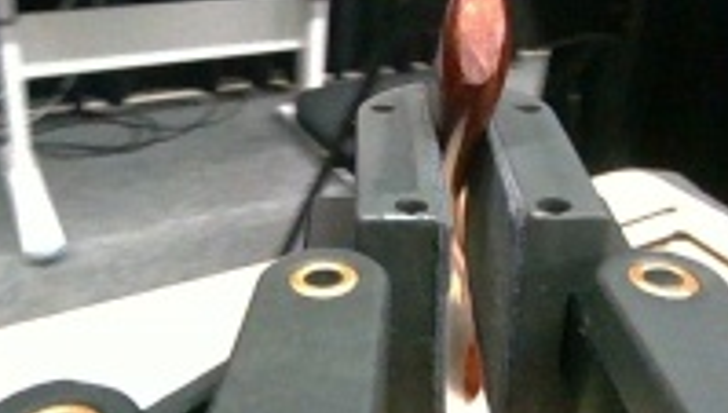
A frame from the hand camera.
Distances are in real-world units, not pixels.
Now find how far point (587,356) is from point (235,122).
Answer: Best guess: 221 centimeters.
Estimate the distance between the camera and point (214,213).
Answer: It's about 181 centimeters away.
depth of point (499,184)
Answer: 8 centimeters or so.
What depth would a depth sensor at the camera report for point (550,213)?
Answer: That's 8 centimeters.
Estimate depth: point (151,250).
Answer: The camera is 167 centimeters from point (151,250).
